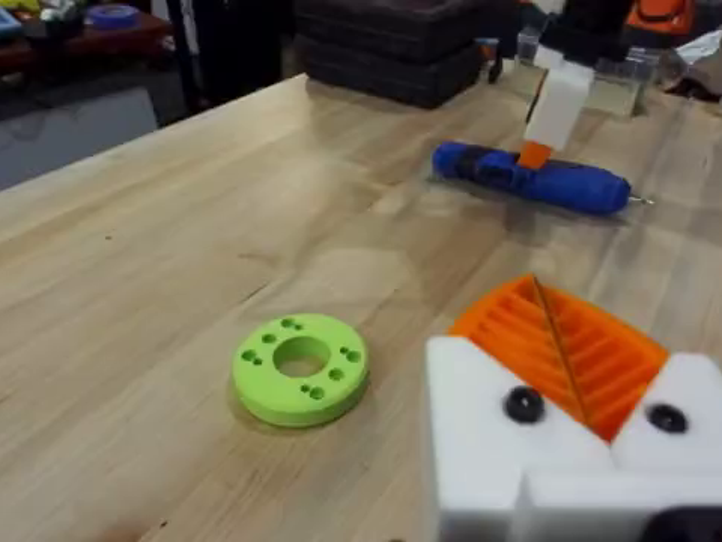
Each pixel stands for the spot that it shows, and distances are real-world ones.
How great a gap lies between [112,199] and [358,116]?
339 mm

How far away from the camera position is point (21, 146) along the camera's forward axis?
1.429 metres

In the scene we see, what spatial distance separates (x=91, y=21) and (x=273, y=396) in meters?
1.463

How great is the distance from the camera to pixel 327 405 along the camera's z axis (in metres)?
0.341

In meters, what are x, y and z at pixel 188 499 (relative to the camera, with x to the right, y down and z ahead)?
(-0.095, 0.127, 0.312)

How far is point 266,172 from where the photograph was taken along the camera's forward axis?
2.039 ft

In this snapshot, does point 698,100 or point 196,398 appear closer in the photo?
point 196,398

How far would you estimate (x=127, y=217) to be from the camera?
1.788 ft

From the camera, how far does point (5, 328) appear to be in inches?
16.63

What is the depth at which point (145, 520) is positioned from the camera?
30.3 centimetres

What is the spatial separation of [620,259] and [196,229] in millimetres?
397

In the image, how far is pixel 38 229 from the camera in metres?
0.527

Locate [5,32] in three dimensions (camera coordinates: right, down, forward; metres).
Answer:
(-0.785, -0.528, 1.281)

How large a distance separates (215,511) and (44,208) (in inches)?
15.42

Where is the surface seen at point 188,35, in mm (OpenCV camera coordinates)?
(-786, -1082, 2595)

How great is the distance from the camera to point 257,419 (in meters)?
0.354

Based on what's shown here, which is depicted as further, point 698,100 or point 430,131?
point 698,100

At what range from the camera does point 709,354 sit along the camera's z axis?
0.395m

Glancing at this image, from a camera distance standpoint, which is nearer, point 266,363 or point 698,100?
point 266,363

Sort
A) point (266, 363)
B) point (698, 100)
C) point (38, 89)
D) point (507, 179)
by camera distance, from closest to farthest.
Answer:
1. point (266, 363)
2. point (507, 179)
3. point (698, 100)
4. point (38, 89)

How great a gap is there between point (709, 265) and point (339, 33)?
0.572m

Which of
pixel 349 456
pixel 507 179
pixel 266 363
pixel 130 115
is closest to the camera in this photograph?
pixel 349 456

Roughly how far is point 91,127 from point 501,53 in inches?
44.62
